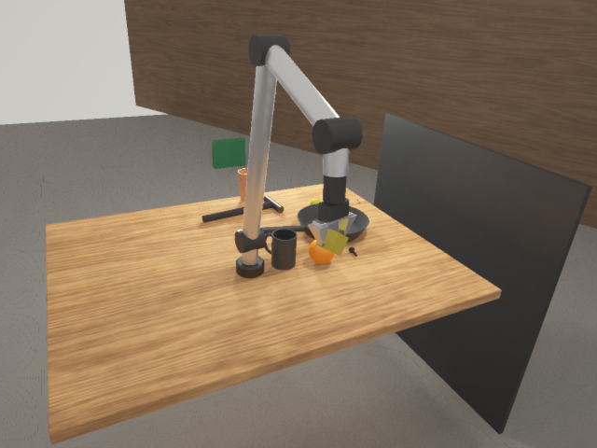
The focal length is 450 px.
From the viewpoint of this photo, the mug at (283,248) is 1.25 m away.
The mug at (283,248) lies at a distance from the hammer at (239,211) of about 0.38 m.
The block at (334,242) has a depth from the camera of 0.85 m.
